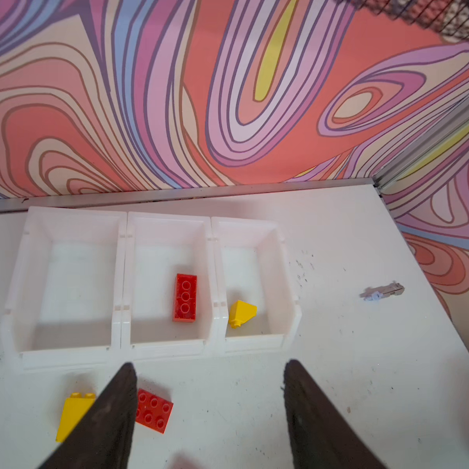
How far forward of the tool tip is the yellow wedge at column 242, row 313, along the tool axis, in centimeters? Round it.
~23 cm
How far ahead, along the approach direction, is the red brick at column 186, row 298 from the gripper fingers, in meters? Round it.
~0.25 m
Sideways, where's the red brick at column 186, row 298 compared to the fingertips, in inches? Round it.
Left 1 in
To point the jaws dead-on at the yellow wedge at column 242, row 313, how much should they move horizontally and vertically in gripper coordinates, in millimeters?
Right 55 mm; down 192 mm
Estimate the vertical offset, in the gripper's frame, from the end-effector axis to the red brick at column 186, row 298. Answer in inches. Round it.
Down 7 in
